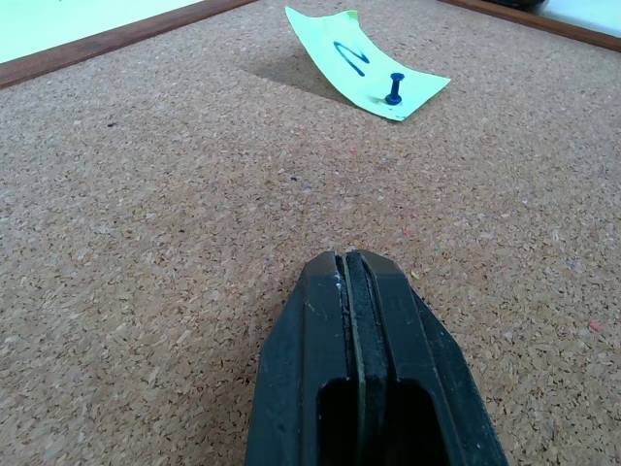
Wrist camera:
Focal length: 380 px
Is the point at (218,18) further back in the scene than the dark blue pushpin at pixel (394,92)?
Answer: yes
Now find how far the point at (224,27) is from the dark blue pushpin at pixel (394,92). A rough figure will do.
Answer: About 116mm.
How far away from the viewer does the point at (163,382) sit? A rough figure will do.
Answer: It's roughly 86mm from the lens.
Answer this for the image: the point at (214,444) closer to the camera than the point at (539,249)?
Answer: yes
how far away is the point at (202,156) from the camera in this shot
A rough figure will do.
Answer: About 140mm from the camera.
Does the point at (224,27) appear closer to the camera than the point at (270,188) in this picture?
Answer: no
